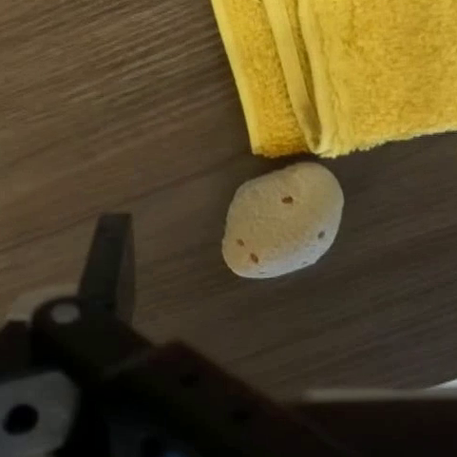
how wide is the potato @ [282, 221], more than 3 in? Answer: no
From where this photo was taken, how far away is the potato @ [282, 221]? (in inches) A rough figure will do. Answer: 11 in
